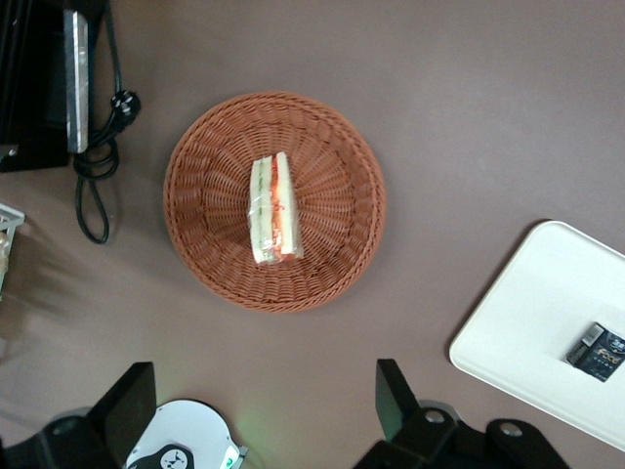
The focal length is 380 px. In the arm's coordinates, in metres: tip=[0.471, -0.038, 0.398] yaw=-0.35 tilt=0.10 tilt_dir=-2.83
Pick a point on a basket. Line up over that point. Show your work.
Basket: at (335, 170)
Spot straight below the gripper: (325, 215)
Offset right in the image: about 0.014 m
Offset up in the image: about 0.063 m
Image right, in the arm's axes = (cos(yaw), sin(yaw)) = (cos(-0.35), sin(-0.35)) = (0.939, -0.343)
Image up, in the arm's axes = (-sin(yaw), cos(yaw)) = (0.343, 0.939)
Move = offset right * image right + offset up * image up = 0.014 * (0.939, -0.343) + 0.063 * (0.343, 0.939) = (0.035, 0.054) m
Target = tip + move = (0.471, -0.038) + (0.035, 0.054) = (0.506, 0.016) m
Length of the move = sqrt(0.035^2 + 0.054^2) = 0.064 m
Lined up to begin with (within 0.02 m)? 0.064 >= 0.02, so no
